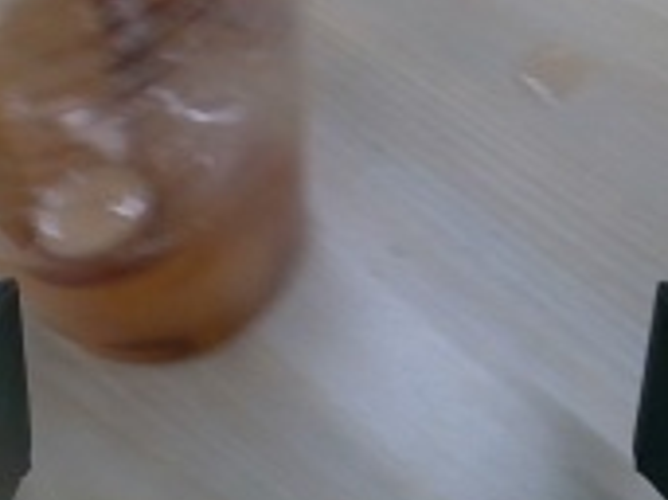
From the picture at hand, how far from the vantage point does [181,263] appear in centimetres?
12.7

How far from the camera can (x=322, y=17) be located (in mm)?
168

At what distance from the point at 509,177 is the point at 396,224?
0.070 ft

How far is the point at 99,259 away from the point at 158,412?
0.085ft

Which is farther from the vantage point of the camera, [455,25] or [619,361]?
[455,25]

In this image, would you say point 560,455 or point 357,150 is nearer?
point 560,455

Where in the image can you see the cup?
[119,150]

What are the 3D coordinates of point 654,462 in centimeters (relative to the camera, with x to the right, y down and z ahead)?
(3.7, 2.5, 10.3)

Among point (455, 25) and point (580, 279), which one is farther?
point (455, 25)

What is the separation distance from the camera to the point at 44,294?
13.0 cm

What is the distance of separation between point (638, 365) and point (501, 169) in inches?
1.55

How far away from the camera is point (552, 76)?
6.21 inches

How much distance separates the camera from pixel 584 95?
0.509 feet

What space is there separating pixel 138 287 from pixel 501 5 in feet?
0.296

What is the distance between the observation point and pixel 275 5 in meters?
0.167

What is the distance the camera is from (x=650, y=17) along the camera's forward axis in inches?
6.42

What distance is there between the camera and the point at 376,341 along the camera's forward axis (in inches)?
5.30

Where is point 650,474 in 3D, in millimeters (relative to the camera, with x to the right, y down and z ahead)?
(42, 30, 117)
